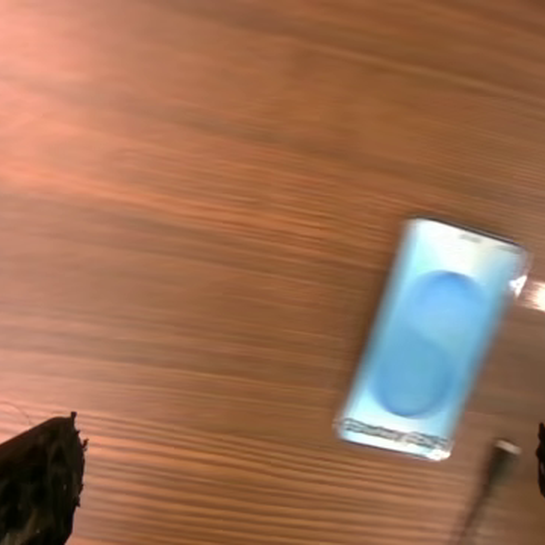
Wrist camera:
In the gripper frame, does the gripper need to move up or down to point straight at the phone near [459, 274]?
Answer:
down
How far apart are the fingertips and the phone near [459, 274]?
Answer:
217 mm
